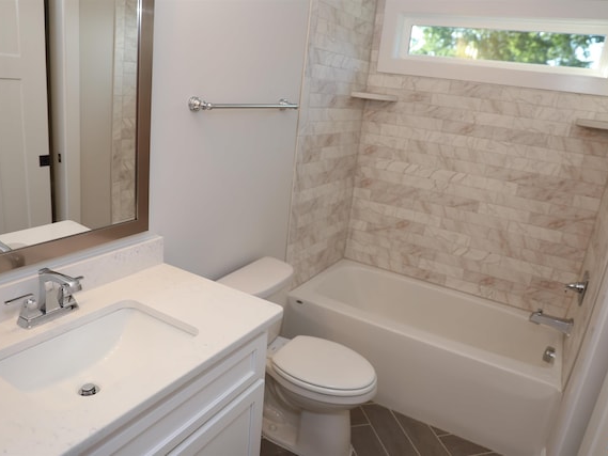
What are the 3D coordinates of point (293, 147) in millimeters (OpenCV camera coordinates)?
(-52, -391, 2333)

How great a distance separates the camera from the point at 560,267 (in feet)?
8.42

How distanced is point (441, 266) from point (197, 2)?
2.02 metres

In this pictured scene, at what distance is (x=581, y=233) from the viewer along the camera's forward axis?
2.48 metres

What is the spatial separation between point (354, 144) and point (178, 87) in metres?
1.50

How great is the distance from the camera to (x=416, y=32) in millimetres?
2740

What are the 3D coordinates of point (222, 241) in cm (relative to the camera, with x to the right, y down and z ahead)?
(-35, 6, 205)

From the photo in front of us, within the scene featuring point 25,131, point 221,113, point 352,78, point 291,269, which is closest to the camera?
point 25,131

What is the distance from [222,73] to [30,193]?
0.82 meters

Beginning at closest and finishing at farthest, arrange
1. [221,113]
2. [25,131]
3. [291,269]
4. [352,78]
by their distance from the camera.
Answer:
[25,131], [221,113], [291,269], [352,78]

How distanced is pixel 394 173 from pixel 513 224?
2.41 ft

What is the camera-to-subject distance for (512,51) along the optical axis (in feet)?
8.34

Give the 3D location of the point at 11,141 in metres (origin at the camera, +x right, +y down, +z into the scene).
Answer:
(-0.72, -0.21, 1.19)

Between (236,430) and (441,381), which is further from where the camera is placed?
(441,381)

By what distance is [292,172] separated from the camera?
2.38 metres

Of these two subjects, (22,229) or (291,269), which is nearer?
(22,229)

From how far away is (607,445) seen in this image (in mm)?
1243

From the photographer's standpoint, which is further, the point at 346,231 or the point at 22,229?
the point at 346,231

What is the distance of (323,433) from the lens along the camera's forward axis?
201cm

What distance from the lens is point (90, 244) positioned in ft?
4.64

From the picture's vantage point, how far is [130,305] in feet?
4.63

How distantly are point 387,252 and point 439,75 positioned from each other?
1.10m

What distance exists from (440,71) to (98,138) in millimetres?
1916
